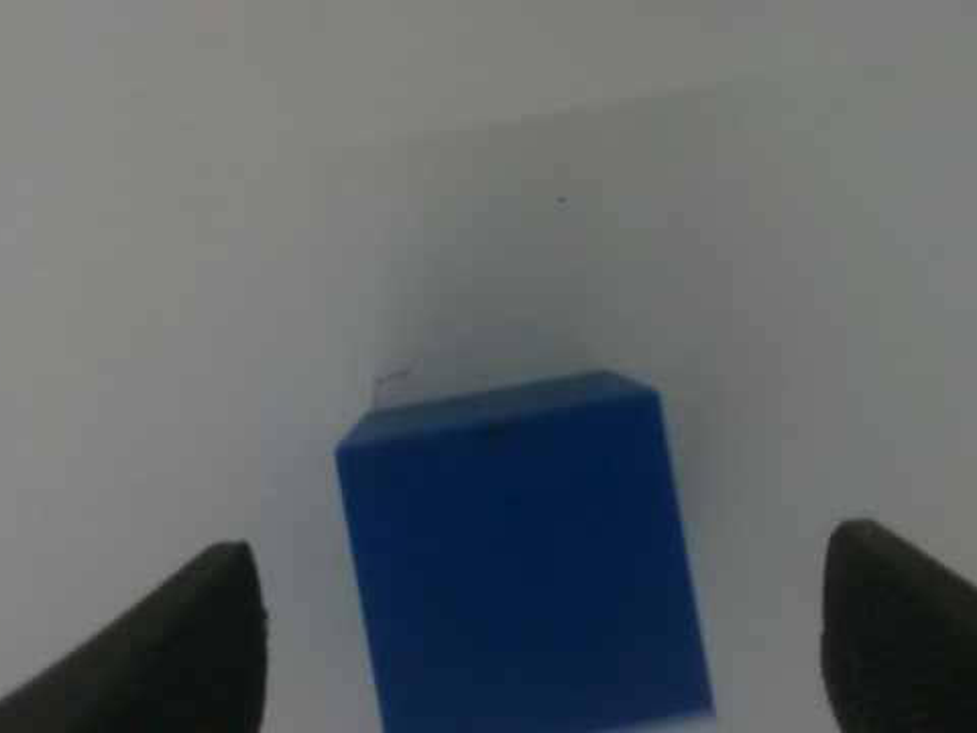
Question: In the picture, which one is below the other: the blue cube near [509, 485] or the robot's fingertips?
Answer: In the picture, the robot's fingertips are below the blue cube near [509, 485].

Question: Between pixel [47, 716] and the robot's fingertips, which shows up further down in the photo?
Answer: In the photo, pixel [47, 716] appears further down.

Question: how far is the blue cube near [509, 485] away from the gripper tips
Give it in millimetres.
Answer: Distance is 25 mm.

